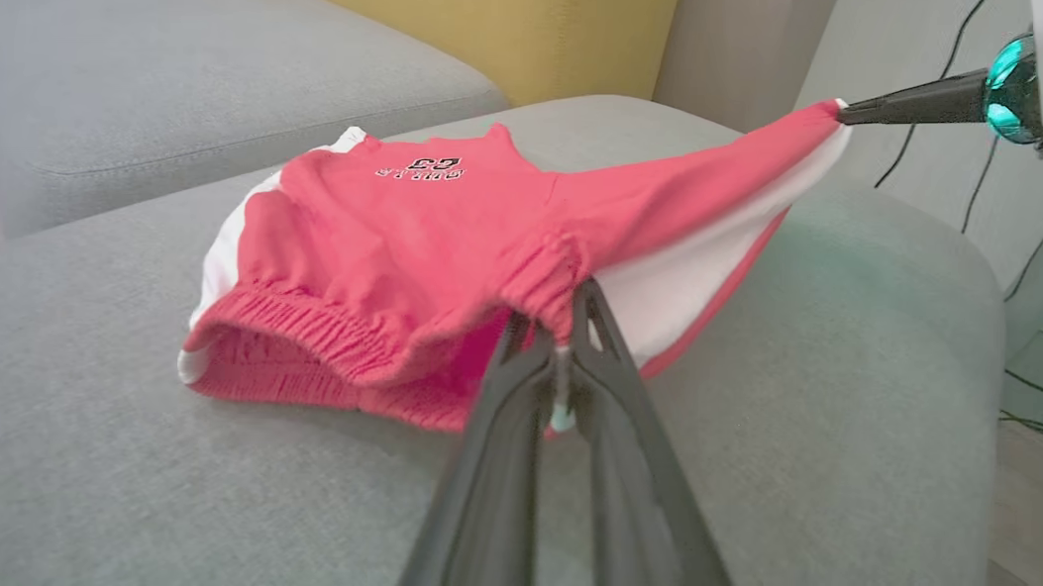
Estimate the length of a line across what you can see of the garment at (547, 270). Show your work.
Physical size: about 22.1 cm
Edges: (203, 289), (753, 259)
Size in the image = sqrt((753 - 203)^2 + (289 - 259)^2) = 551 px
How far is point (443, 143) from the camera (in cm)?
38.3
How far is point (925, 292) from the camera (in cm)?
35.8
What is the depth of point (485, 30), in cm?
75.1
